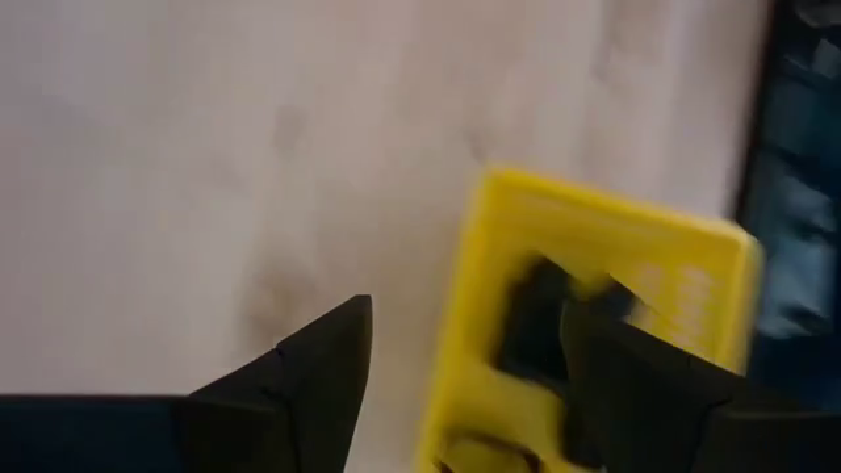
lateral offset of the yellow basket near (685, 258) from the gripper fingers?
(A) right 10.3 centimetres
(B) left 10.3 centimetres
A
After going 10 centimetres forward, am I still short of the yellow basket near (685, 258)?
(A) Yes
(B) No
B
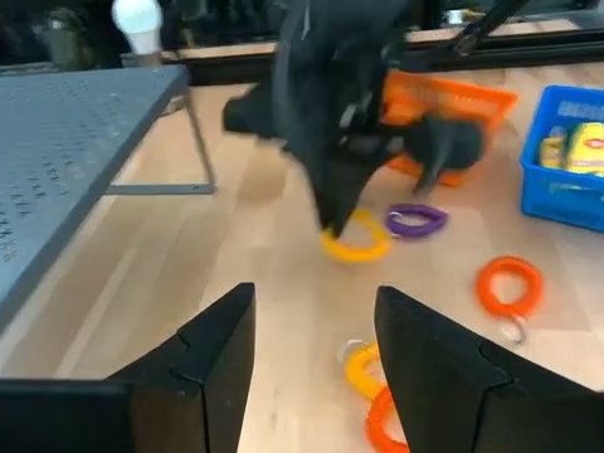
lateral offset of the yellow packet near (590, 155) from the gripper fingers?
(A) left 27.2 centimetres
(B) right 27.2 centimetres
B
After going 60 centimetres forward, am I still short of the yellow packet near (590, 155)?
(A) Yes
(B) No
B
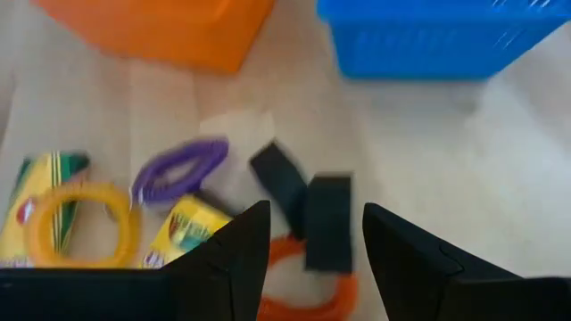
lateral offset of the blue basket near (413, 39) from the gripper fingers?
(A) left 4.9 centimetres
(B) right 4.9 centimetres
B
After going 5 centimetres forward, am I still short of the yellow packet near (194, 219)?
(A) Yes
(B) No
B
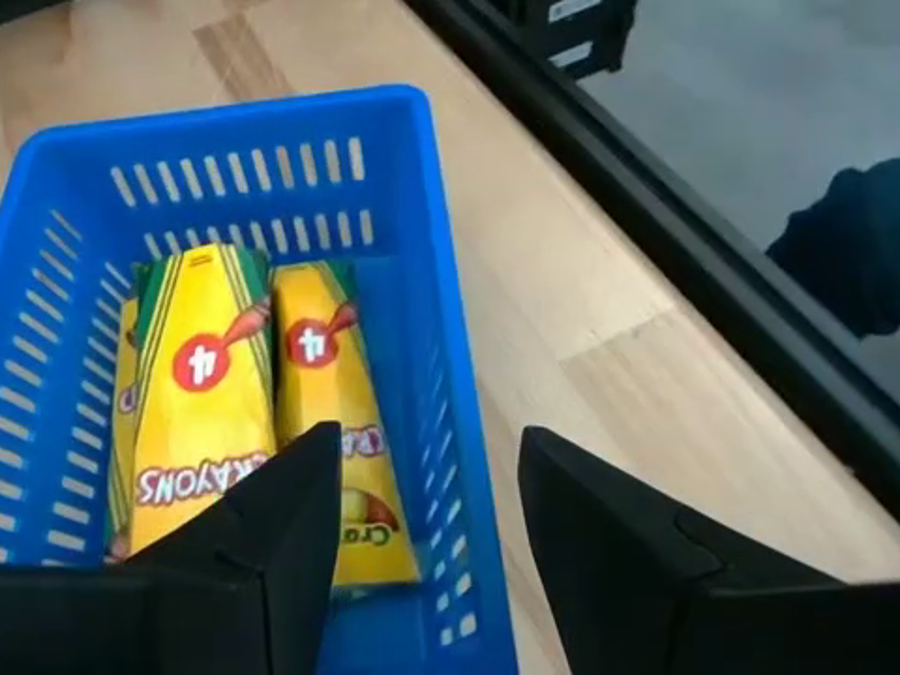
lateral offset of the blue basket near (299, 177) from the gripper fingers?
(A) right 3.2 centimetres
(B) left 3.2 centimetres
B
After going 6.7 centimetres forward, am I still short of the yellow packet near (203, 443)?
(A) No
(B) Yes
A
